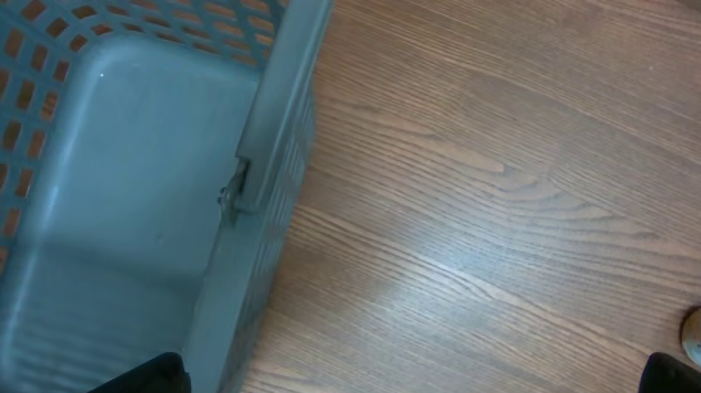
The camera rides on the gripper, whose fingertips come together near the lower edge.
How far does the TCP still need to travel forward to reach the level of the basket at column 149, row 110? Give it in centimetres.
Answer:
34.6 centimetres
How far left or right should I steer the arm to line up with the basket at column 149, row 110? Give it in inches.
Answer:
Left by 9.5 inches
